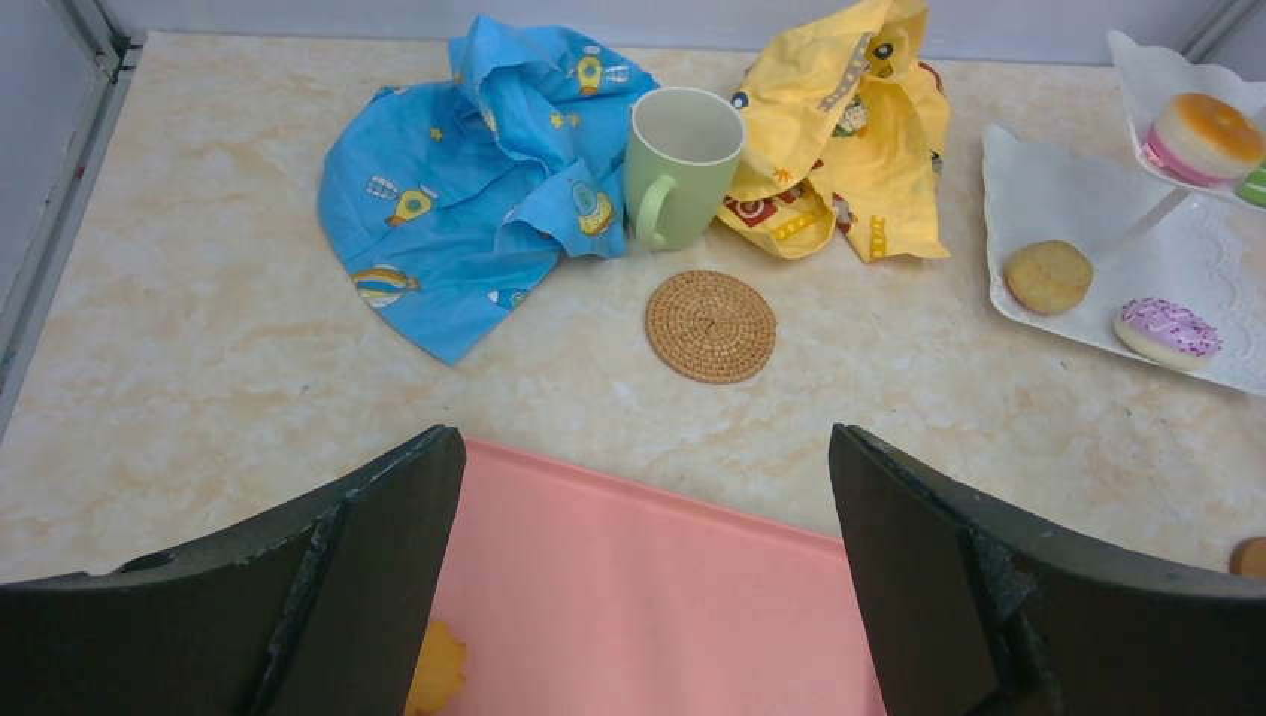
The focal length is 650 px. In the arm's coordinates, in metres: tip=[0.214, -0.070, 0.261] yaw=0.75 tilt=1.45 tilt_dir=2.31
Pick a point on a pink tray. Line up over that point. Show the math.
Pink tray: at (639, 603)
Spot straight below the gripper: (581, 636)
Offset right in the picture ≈ 0.033 m
Offset up in the picture ≈ 0.019 m
Picture right, in the arm's axes = (cos(yaw), sin(yaw)) = (cos(0.75), sin(0.75)) = (0.732, 0.682)
Picture up, in the arm's axes = (-sin(yaw), cos(yaw)) = (-0.682, 0.732)
Move = offset right × picture right + offset up × picture up = 0.033 × (0.732, 0.682) + 0.019 × (-0.682, 0.732) = (0.011, 0.036) m
Goal = tip + move = (0.214, -0.070) + (0.011, 0.036) = (0.225, -0.034) m
Length of the move = √(0.011² + 0.036²) = 0.038 m
Lined up before moving (within 0.02 m)? 0.038 ≥ 0.02, so no
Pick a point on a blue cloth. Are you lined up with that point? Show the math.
Blue cloth: at (472, 187)
Spot straight below the gripper: (581, 636)
Offset right in the picture ≈ -0.103 m
Offset up in the picture ≈ 0.318 m
Picture right, in the arm's axes = (cos(yaw), sin(yaw)) = (cos(0.75), sin(0.75)) = (0.732, 0.682)
Picture up, in the arm's axes = (-sin(yaw), cos(yaw)) = (-0.682, 0.732)
Move = offset right × picture right + offset up × picture up = -0.103 × (0.732, 0.682) + 0.318 × (-0.682, 0.732) = (-0.292, 0.163) m
Goal = tip + move = (0.214, -0.070) + (-0.292, 0.163) = (-0.078, 0.093) m
Length of the move = √((-0.292)² + 0.163²) = 0.334 m
Lined up (within 0.02 m)? 0.334 ≥ 0.02, so no
